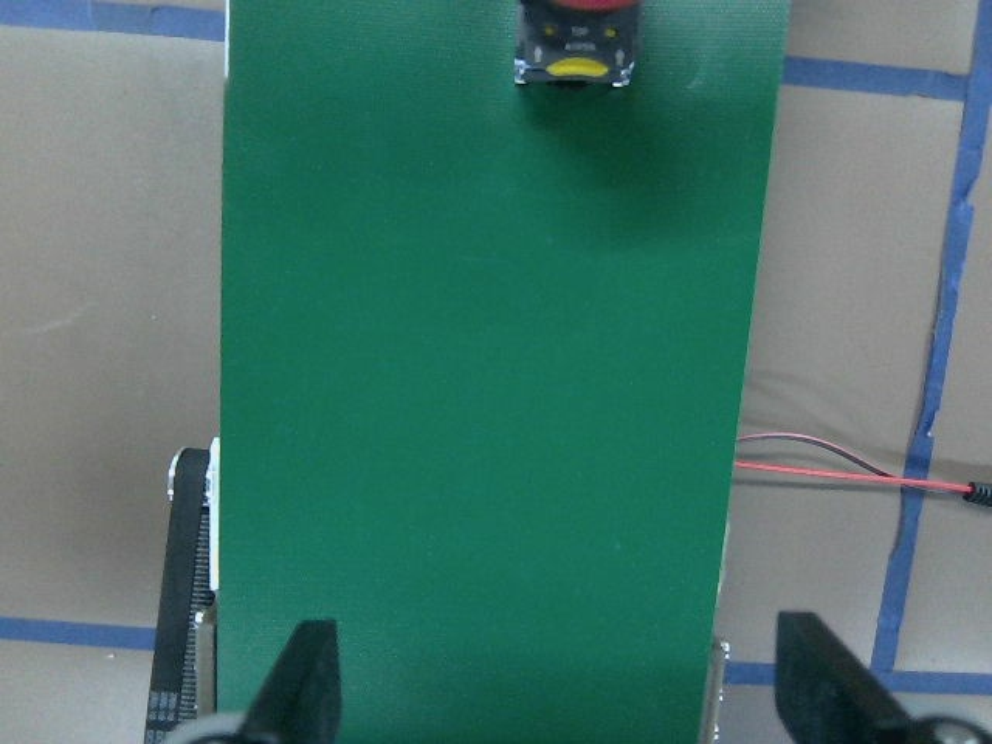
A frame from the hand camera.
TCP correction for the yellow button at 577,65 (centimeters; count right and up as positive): [+0.7, +12.9]
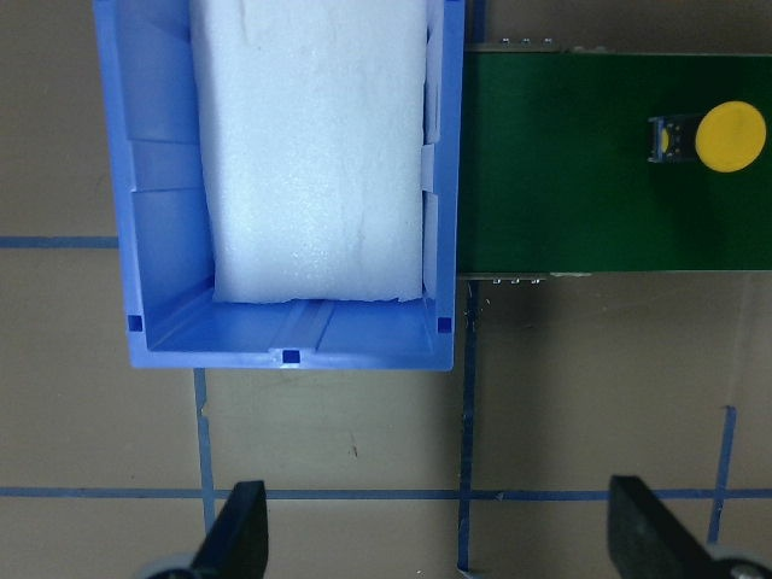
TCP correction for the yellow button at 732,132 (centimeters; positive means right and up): [+18.2, +13.0]
